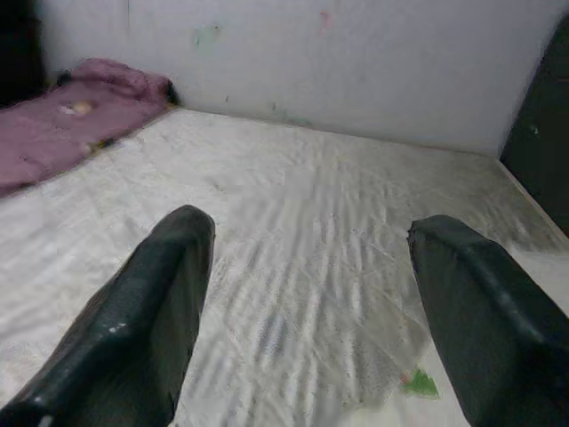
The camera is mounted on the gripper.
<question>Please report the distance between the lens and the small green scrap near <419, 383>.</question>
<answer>0.385 m</answer>
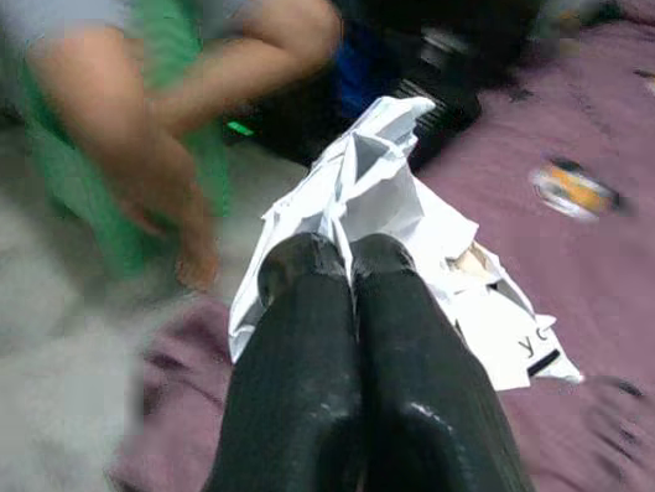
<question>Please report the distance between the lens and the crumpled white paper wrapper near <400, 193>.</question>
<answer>0.120 m</answer>
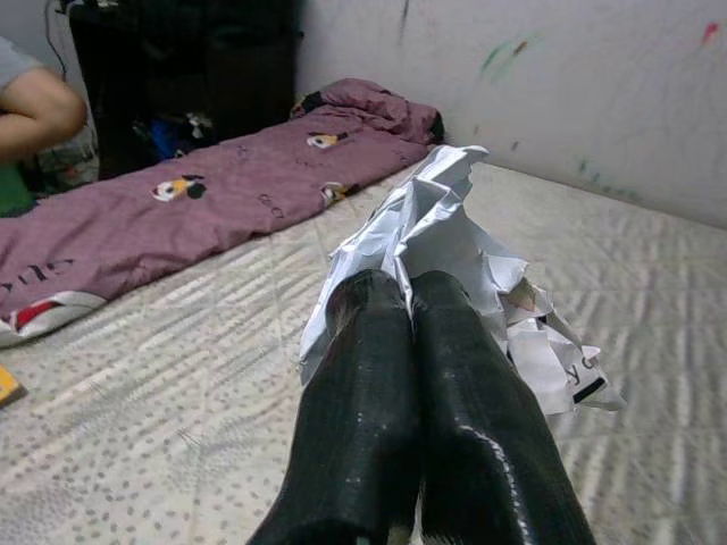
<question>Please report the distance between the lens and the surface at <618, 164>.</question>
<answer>1.113 m</answer>
